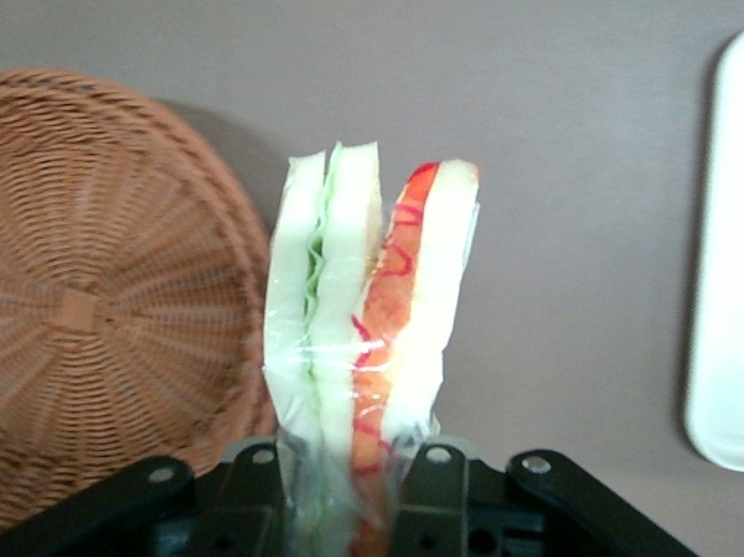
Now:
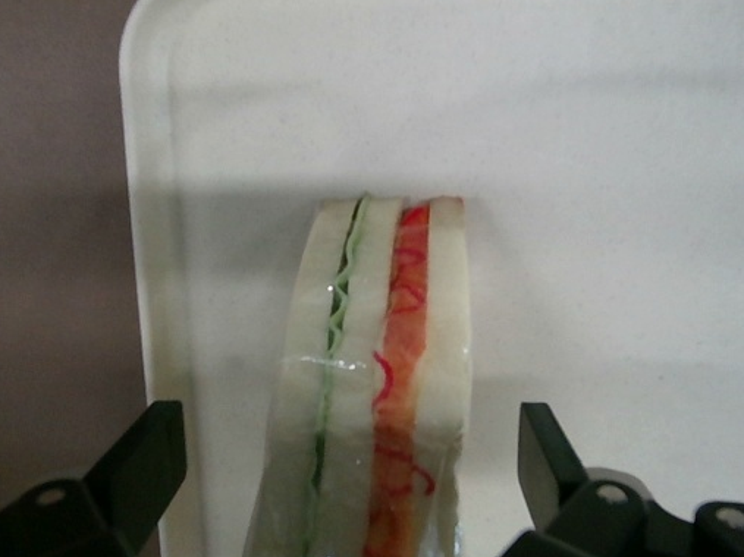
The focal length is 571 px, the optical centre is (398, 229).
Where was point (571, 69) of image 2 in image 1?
out of view
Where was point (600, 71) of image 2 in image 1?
out of view
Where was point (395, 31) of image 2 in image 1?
out of view
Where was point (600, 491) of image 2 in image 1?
on the gripper
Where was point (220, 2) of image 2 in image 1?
out of view
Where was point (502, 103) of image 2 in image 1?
out of view
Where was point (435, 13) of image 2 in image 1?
out of view
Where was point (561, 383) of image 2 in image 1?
out of view
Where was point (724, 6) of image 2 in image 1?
out of view
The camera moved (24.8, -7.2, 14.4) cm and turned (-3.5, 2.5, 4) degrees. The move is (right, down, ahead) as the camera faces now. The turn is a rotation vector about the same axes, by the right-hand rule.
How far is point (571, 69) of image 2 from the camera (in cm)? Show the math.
In image 1: out of view, so can't triangulate
Estimated depth ≈ 18.0 cm
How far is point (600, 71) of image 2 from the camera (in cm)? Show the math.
In image 1: out of view, so can't triangulate
Estimated depth ≈ 18.0 cm
